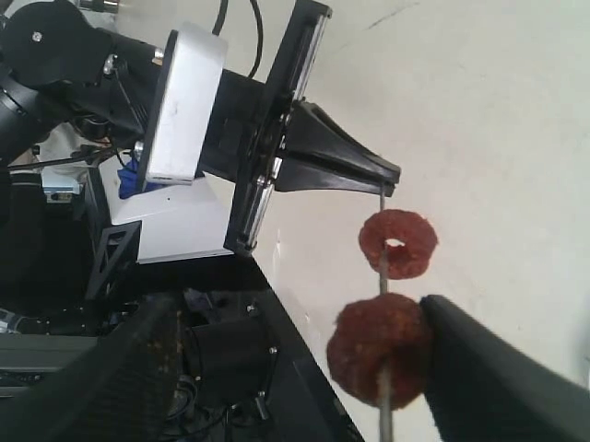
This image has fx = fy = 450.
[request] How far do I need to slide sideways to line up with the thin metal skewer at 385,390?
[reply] Maybe 1.8 cm to the right.
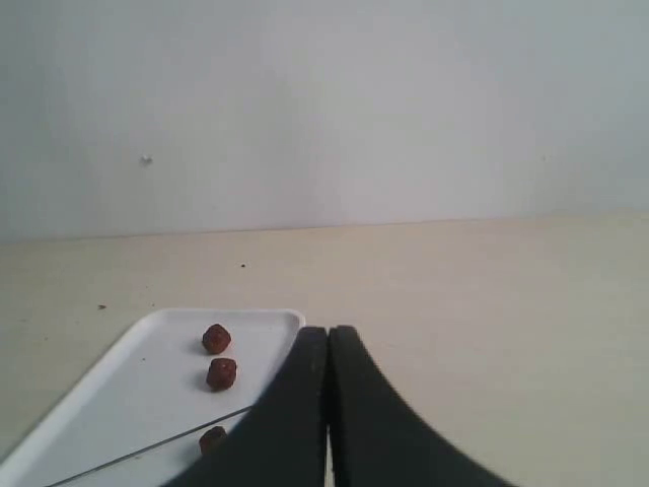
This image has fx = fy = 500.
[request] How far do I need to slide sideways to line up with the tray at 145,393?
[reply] Maybe 14.9 cm to the left.
